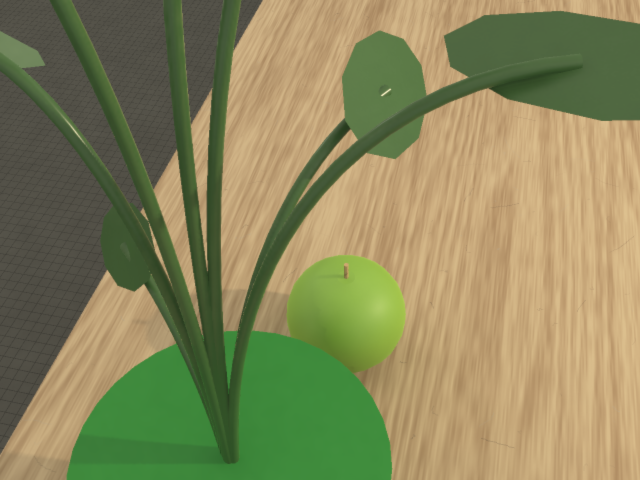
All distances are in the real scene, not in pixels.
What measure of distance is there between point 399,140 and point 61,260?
1.482 m

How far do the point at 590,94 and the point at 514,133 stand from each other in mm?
447

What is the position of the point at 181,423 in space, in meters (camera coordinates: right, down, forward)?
(-0.055, 0.073, 0.303)

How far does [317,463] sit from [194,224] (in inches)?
5.02

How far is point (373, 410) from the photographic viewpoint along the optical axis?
305 millimetres

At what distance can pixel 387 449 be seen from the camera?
29.3 cm

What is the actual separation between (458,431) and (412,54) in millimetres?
233

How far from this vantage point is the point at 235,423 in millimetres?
271

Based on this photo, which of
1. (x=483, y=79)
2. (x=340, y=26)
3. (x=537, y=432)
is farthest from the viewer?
(x=340, y=26)

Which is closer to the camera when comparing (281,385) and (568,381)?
(281,385)

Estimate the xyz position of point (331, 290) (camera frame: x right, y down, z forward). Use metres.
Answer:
(0.006, 0.027, 0.414)

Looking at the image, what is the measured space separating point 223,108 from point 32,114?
6.376 ft

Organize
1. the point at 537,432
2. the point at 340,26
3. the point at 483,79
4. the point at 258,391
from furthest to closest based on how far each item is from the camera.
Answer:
the point at 340,26 → the point at 537,432 → the point at 258,391 → the point at 483,79

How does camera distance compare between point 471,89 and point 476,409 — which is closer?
point 471,89

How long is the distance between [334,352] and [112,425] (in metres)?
0.144

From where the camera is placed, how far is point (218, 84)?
178mm

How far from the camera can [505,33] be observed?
190 millimetres

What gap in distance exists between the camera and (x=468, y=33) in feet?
0.634

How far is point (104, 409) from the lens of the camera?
1.011ft

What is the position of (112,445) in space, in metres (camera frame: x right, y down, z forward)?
(-0.080, 0.080, 0.297)

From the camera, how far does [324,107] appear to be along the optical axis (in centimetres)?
63.5

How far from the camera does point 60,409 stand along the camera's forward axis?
1.433 feet
